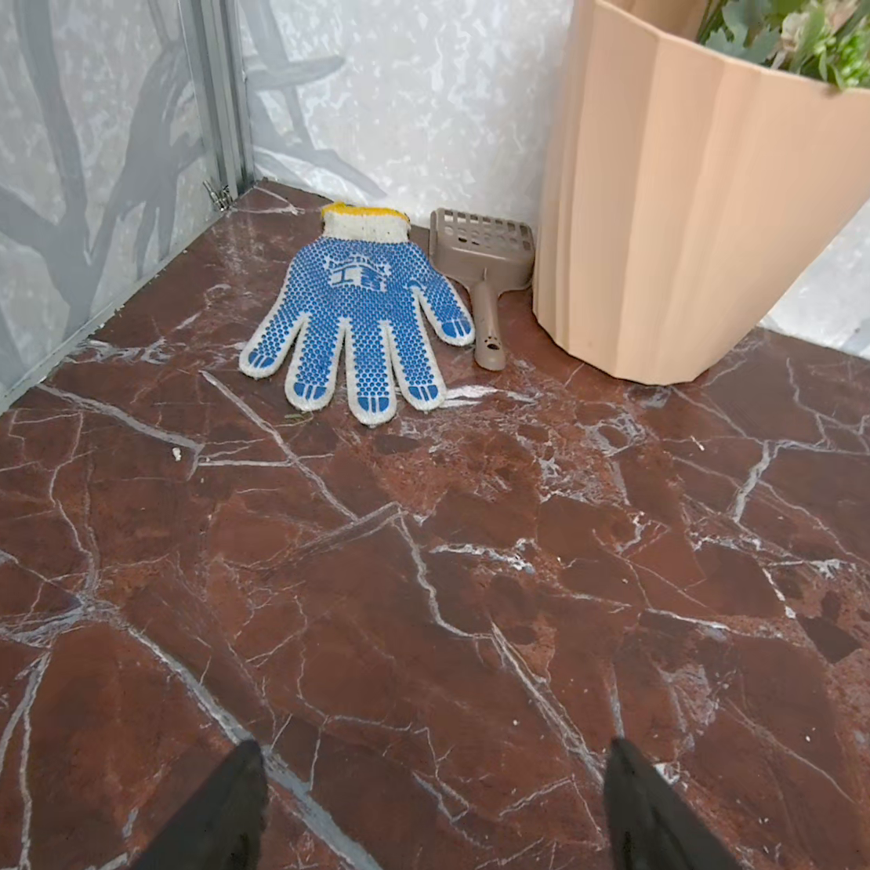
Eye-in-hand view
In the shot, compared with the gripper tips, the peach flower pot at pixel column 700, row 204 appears higher.
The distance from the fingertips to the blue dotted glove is 12.3 inches.
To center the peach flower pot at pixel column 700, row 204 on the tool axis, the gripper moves 5.5 inches to the right and 3.1 inches up.
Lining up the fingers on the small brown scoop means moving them 1.8 inches to the right and 1.3 inches up.
